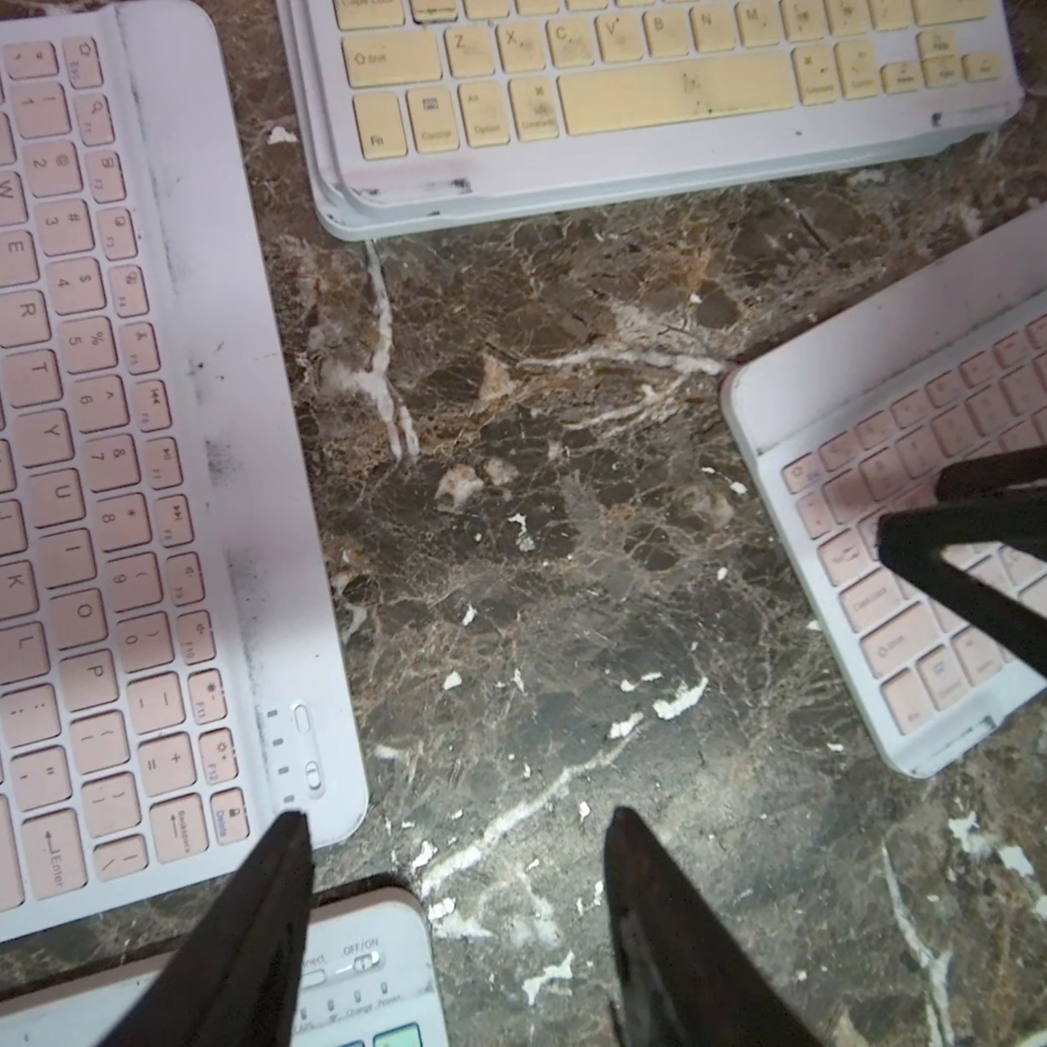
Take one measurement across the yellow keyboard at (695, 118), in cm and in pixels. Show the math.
Physical span ≈ 24.5 cm
Edges: (303, 118), (1004, 118)
Span in the image = 1004 - 303 = 701 px
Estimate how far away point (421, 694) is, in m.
0.189
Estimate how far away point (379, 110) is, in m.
0.180
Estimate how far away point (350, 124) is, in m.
0.179
